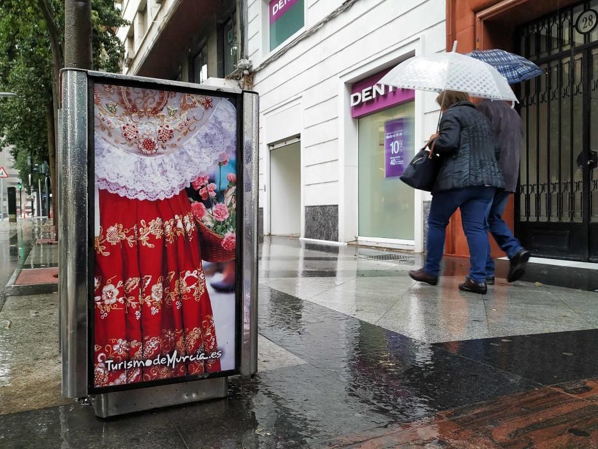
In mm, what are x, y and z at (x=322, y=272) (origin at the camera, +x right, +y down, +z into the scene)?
(297, 623, 6844)

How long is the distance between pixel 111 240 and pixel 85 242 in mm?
106

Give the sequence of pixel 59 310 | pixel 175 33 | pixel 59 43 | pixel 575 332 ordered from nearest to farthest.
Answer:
1. pixel 59 310
2. pixel 575 332
3. pixel 59 43
4. pixel 175 33

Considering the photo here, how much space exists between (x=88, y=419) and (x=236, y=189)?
1.17 metres

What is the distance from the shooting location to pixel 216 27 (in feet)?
65.2

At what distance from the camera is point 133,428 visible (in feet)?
7.13

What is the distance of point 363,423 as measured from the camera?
7.34ft

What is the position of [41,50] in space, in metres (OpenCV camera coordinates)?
(-5.50, -3.70, 11.34)

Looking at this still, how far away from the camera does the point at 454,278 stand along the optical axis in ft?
20.1

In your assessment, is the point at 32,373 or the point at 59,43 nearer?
the point at 32,373

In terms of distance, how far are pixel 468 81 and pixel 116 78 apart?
3.47 m

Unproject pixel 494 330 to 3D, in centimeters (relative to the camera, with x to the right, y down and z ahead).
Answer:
(138, 75, 375)

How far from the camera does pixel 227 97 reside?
238 cm

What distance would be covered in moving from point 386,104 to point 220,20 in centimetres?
1129

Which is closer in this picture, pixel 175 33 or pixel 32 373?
pixel 32 373

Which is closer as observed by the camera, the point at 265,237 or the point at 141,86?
the point at 141,86

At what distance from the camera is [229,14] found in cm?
1872

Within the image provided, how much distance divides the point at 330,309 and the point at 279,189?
37.1 ft

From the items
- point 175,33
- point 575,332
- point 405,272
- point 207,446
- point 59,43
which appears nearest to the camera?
point 207,446

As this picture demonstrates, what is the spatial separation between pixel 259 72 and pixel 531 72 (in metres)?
11.1

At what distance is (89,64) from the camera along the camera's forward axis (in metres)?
5.29

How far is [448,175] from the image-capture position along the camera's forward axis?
15.8 ft

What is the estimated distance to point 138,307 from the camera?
89.0 inches
